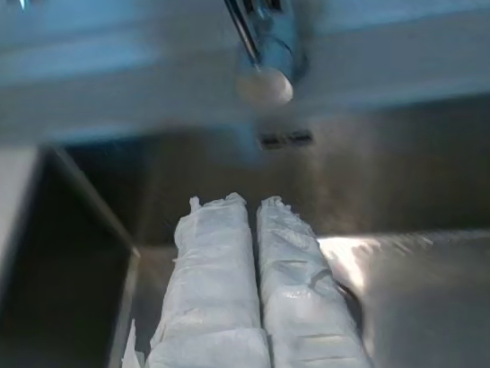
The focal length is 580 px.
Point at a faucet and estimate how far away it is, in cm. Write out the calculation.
Location: (258, 4)
Edges: (232, 20), (293, 10)
Size in the image = sqrt((293 - 232)^2 + (20 - 10)^2) = 62 px
Real size ≈ 5.1 cm
Distance = focal length * real size / size in the image = 580 * 5.1 / 62 = 47.7 cm
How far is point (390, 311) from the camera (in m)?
0.63
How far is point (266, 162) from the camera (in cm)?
58.8
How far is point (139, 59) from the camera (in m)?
0.62
